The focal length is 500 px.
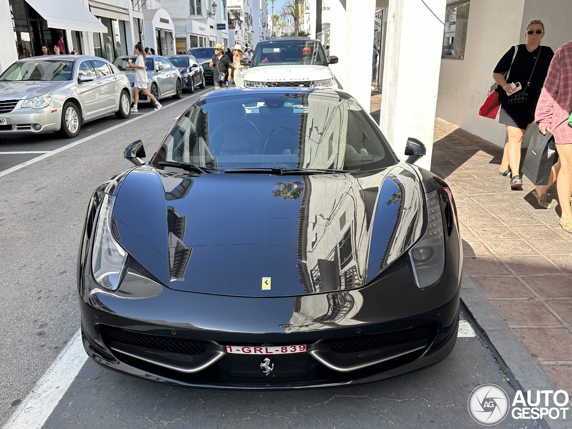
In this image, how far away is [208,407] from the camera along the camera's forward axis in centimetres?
240

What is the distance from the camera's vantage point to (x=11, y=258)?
4.27m

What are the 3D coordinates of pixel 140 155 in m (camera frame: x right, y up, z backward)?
(-1.06, 0.43, -3.69)

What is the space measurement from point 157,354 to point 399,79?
4415 mm

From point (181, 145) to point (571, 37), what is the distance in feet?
20.2

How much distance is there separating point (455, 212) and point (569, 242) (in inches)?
82.4

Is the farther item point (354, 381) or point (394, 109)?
point (394, 109)

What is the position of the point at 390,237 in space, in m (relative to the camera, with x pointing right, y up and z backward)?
(0.51, -0.11, -2.46)

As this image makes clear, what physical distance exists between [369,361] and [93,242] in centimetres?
147

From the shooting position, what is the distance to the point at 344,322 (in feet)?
6.84

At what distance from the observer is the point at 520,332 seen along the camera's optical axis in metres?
2.94

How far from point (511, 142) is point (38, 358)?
5.36 meters

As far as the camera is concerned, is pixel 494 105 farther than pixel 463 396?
Yes

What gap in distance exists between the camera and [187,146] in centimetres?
342

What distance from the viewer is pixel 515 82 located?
19.1ft

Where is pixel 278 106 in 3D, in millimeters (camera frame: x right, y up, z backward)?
(-54, 786, -3646)

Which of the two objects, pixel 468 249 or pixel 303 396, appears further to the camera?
pixel 468 249

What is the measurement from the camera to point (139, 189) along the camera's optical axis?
294 centimetres

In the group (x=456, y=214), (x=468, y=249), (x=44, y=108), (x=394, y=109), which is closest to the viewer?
(x=456, y=214)

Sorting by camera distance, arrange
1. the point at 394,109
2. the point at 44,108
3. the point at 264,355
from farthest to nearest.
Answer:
the point at 44,108
the point at 394,109
the point at 264,355

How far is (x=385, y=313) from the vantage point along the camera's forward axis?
214 cm

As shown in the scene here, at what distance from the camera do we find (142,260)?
93.5 inches

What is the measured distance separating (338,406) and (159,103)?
44.6ft
